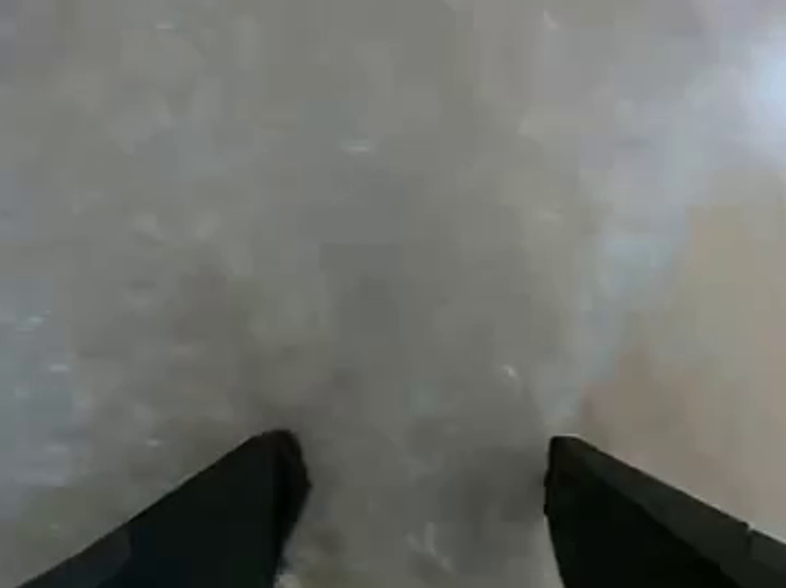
1. Tell me the gap between the fingertips and the wrap at pixel column 390, row 289.
Options: 1.2 inches | 2.5 inches
1.2 inches
